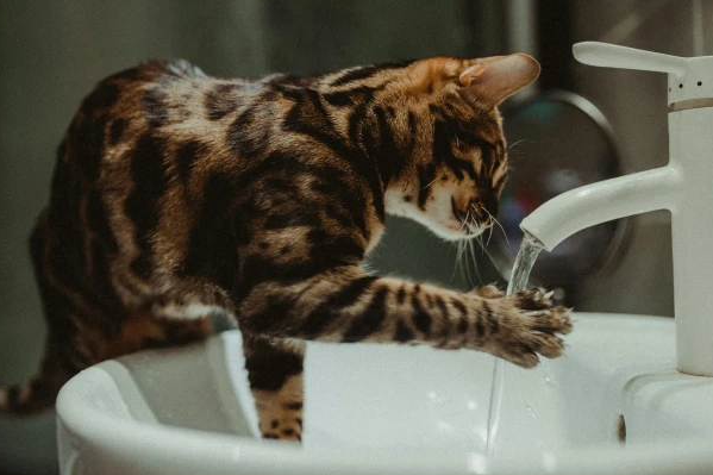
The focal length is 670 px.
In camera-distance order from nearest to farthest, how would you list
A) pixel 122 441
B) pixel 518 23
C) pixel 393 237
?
pixel 122 441 → pixel 393 237 → pixel 518 23

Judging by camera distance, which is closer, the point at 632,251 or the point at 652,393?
the point at 652,393

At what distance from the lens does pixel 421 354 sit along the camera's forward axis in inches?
28.1

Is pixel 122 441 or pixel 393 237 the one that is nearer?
pixel 122 441

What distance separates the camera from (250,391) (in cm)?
69

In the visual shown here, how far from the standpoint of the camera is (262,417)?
68cm

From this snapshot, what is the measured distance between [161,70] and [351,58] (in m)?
0.32

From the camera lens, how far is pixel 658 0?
2.56 ft

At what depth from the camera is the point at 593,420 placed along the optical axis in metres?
0.59

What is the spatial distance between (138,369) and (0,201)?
1.63 feet

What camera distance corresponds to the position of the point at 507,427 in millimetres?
651

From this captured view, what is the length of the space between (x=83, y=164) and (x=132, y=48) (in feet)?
0.83

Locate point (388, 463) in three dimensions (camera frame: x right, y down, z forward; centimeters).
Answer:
(1, 10, 28)

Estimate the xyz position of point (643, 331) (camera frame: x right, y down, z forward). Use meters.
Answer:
(0.29, 0.10, 0.68)

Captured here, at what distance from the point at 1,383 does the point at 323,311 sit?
654 mm

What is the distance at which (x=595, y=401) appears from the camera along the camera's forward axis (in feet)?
1.94

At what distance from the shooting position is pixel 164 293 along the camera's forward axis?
26.1 inches

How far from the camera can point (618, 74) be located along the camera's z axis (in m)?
0.87

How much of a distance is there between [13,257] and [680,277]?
857mm

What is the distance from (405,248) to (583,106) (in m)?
0.31

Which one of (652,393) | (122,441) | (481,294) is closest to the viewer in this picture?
(122,441)

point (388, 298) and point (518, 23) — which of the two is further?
point (518, 23)

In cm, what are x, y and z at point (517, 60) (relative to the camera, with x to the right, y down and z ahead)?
(15, -17, 64)
